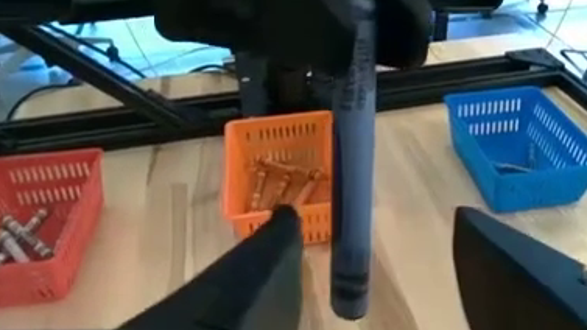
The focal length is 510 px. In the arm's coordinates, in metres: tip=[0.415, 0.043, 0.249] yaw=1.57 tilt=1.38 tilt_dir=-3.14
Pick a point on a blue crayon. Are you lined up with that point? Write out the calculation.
Blue crayon: at (349, 95)
Going straight down, the gripper lands: below the image
Gap right in the image ≈ -0.007 m
Gap up in the image ≈ 0.007 m
Image right, in the arm's axes = (cos(yaw), sin(yaw)) = (cos(1.57), sin(1.57)) = (0.001, 1.000)
Image up, in the arm's axes = (-sin(yaw), cos(yaw)) = (-1.000, 0.001)
Move = gap right × image right + gap up × image up = -0.007 × (0.001, 1.000) + 0.007 × (-1.000, 0.001) = (-0.007, -0.007) m
Goal = tip + move = (0.415, 0.043) + (-0.007, -0.007) = (0.408, 0.036) m
Distance to move = √((-0.007)² + (-0.007)²) = 0.010 m
Lined up (within 0.02 m)? 0.010 < 0.02, so yes
